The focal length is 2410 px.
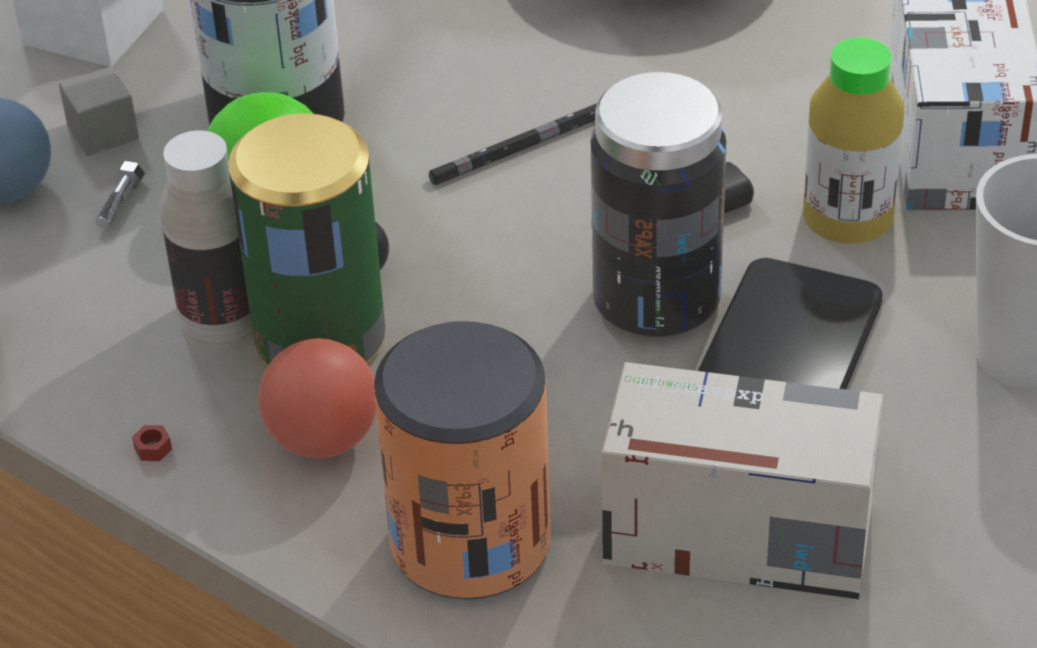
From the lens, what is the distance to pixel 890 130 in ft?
3.964

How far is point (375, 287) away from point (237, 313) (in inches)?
3.00

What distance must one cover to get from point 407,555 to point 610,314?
19.0 centimetres

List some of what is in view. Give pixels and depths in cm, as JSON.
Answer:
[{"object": "box", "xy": [740, 479], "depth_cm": 104.1}, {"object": "bottle", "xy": [854, 145], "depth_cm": 120.9}]

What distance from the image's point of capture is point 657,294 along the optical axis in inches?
46.43

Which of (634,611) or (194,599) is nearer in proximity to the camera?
(634,611)

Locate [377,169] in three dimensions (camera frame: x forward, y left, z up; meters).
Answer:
(1.309, 0.077, 0.084)

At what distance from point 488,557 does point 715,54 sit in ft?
1.384

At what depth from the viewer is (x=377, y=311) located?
46.65 inches

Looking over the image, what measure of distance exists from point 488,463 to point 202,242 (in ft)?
0.727

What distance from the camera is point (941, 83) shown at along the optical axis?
4.039 feet

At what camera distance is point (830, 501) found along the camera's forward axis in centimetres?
103.9

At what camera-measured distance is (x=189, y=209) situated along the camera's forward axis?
1156mm

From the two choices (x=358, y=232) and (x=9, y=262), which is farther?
(x=9, y=262)

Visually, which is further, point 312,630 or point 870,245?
point 870,245

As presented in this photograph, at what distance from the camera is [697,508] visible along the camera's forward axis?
3.477 ft

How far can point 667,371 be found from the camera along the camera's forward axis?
1.083 m

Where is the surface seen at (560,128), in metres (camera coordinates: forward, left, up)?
(1.320, -0.023, 0.107)
